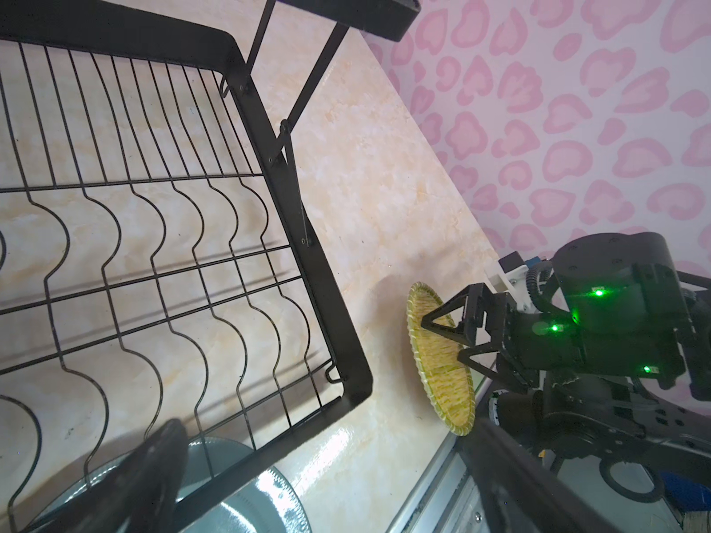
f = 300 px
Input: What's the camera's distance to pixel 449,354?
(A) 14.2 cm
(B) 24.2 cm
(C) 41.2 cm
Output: C
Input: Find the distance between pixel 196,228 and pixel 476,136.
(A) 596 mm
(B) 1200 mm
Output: A
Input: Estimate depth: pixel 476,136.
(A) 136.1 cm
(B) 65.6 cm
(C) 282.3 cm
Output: B
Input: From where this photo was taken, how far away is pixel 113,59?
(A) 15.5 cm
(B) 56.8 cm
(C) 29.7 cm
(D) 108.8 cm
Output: C
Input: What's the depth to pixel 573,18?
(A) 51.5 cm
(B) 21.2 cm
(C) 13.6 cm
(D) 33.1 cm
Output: A
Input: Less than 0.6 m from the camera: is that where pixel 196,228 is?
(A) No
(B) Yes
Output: B
